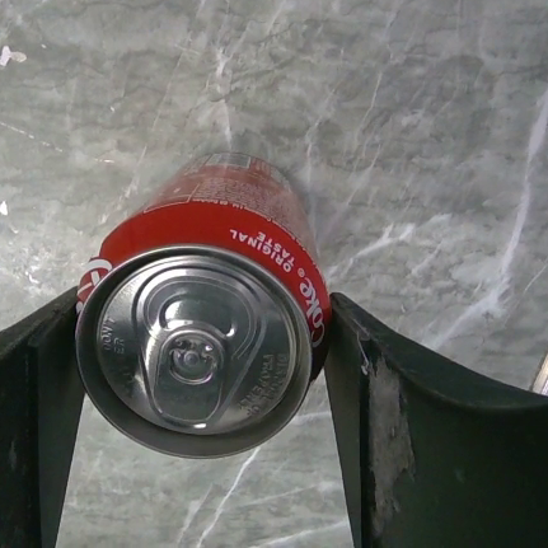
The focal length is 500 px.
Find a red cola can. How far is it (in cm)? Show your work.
Location: (204, 305)
Edges: (126, 220), (297, 410)
Span in the image = sqrt((297 - 126)^2 + (410 - 220)^2) = 256 px
Actual span ≈ 5.9 cm
Distance from the camera = focal length * actual span / span in the image = 500 * 5.9 / 256 = 11.5 cm
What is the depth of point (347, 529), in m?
0.268
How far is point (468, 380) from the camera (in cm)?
8.1
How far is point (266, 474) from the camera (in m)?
0.262
